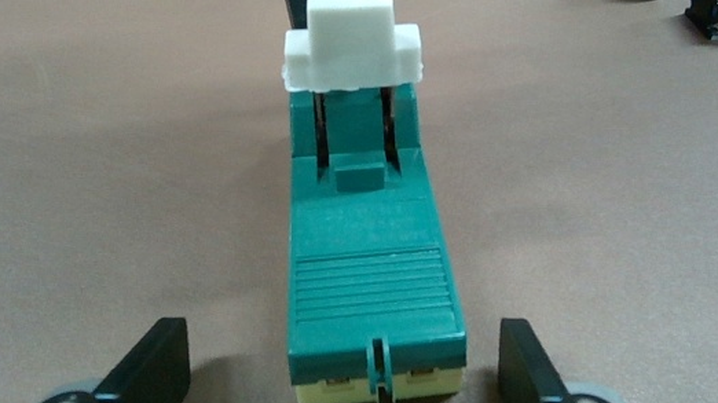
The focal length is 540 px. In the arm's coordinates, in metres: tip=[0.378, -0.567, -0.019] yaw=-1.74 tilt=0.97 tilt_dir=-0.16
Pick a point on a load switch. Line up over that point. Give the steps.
Load switch: at (370, 274)
Spot straight below the gripper: (343, 350)
Error right in the picture ≈ 0.010 m
Error up in the picture ≈ 0.001 m
Picture right, in the arm's axes = (cos(yaw), sin(yaw)) = (cos(-1.74), sin(-1.74)) = (-0.168, -0.986)
Picture up, in the arm's axes = (-sin(yaw), cos(yaw)) = (0.986, -0.168)
Move = error right × picture right + error up × picture up = 0.010 × (-0.168, -0.986) + 0.001 × (0.986, -0.168) = (-0.001, -0.010) m
New position = tip + move = (0.378, -0.567) + (-0.001, -0.010) = (0.377, -0.577) m
Distance to move = √((-0.001)² + (-0.010)²) = 0.010 m
Lined up before moving (within 0.02 m)? 0.010 < 0.02, so yes
